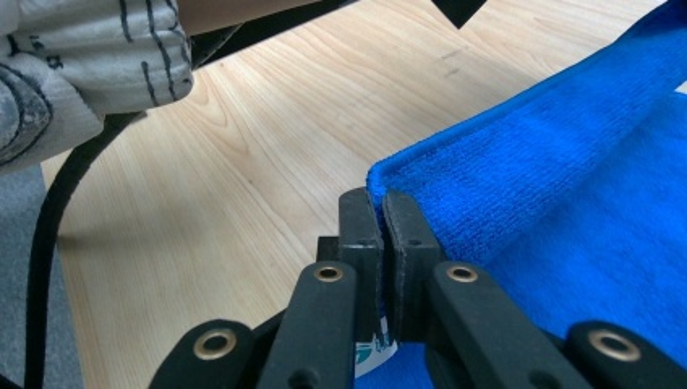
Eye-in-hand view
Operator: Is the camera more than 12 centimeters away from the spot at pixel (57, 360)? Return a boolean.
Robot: True
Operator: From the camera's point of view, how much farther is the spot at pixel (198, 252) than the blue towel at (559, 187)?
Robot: Estimated 4.4 centimeters.
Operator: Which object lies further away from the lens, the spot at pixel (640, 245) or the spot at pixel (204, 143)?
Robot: Looks like the spot at pixel (204, 143).
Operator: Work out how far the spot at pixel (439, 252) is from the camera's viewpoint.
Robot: It's roughly 7.8 centimeters from the lens.
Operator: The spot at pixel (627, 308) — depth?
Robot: 15.5 centimeters, roughly.
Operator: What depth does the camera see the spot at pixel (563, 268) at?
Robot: The spot at pixel (563, 268) sits about 17.1 centimeters away.
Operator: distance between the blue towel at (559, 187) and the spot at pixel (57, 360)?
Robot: Best guess: 25.2 centimeters.
